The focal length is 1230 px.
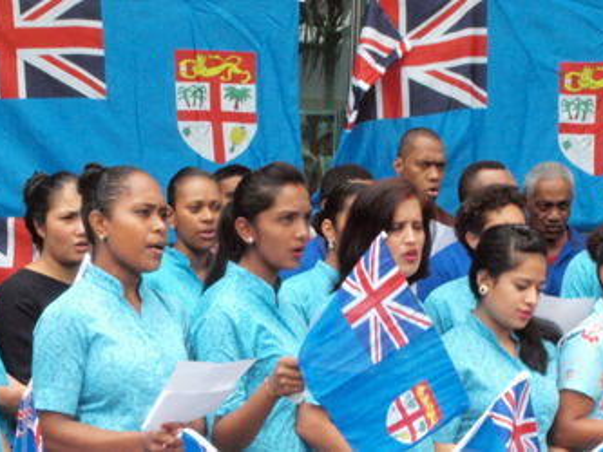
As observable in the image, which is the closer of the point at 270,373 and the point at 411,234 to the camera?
the point at 270,373

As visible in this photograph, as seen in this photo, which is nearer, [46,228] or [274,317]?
[274,317]

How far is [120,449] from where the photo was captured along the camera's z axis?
274 cm

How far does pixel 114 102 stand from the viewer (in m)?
5.56

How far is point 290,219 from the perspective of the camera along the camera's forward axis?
338 cm

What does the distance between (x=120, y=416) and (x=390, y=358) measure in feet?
2.10

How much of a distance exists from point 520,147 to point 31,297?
10.4 feet

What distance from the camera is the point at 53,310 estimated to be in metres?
2.81

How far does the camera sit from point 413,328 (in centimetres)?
289

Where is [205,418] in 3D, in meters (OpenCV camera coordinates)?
(-0.23, 0.47, 3.00)

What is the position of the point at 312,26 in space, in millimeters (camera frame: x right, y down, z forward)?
(54, -999, 6140)

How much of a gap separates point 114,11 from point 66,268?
189 cm

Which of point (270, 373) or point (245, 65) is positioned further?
point (245, 65)

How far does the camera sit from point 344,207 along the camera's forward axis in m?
3.97

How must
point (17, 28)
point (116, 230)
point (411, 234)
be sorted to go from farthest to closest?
point (17, 28)
point (411, 234)
point (116, 230)

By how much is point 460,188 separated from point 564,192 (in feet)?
1.65

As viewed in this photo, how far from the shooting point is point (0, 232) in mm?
5479

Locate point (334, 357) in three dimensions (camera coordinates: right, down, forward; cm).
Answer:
(7, 30, 283)

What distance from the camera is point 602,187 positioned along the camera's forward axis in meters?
6.29

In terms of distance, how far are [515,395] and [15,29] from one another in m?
3.26

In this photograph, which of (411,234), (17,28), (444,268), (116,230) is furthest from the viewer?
(17,28)

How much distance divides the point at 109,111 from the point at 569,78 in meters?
2.33

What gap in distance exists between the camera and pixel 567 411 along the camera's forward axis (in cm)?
363
